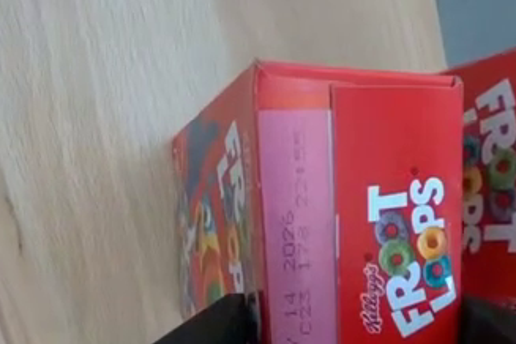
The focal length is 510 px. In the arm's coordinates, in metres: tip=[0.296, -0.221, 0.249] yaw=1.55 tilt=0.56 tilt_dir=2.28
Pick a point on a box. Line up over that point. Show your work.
Box: at (319, 150)
Going straight down, the gripper lands at: (354, 317)
Offset right in the image ~ -0.016 m
Offset up in the image ~ 0.032 m
Image right, in the arm's axes = (cos(yaw), sin(yaw)) = (cos(1.55), sin(1.55)) = (0.021, 1.000)
Image up, in the arm's axes = (-sin(yaw), cos(yaw)) = (-1.000, 0.021)
Move = offset right * image right + offset up * image up = -0.016 * (0.021, 1.000) + 0.032 * (-1.000, 0.021) = (-0.032, -0.015) m
Goal = tip + move = (0.296, -0.221) + (-0.032, -0.015) = (0.264, -0.236) m
Length of the move = sqrt((-0.032)**2 + (-0.015)**2) = 0.035 m
Lined up before the move (within 0.02 m)? 0.035 >= 0.02, so no
